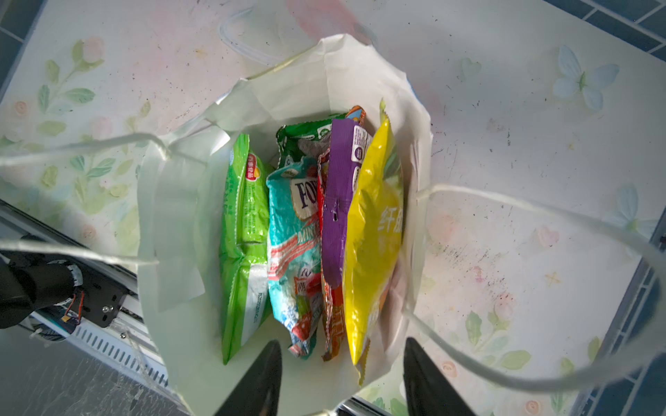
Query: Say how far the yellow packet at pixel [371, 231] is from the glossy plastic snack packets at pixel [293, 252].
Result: approx 7.6 cm
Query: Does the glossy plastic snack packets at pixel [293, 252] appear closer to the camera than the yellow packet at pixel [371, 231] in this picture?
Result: No
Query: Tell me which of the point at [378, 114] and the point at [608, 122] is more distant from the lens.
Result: The point at [608, 122] lies farther out.
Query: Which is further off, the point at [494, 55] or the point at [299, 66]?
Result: The point at [494, 55].
